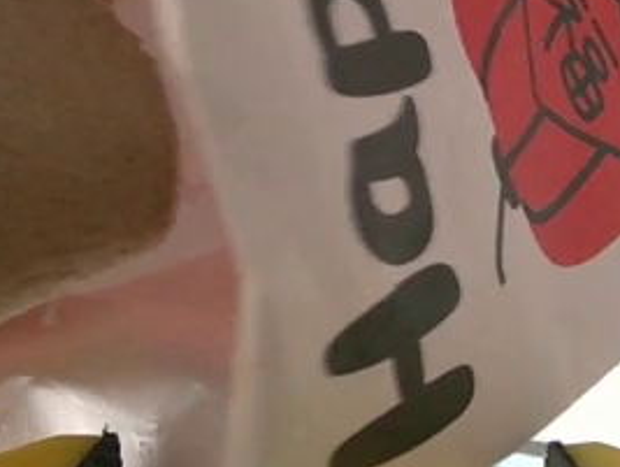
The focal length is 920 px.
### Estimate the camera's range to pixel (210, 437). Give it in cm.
8.9 centimetres

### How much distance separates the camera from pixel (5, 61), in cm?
7.8 centimetres

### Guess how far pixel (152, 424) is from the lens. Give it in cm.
9.3 centimetres

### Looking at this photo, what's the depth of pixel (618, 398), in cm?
34.3 centimetres

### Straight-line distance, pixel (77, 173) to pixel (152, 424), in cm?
2.7 centimetres

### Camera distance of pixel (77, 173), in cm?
8.3 centimetres

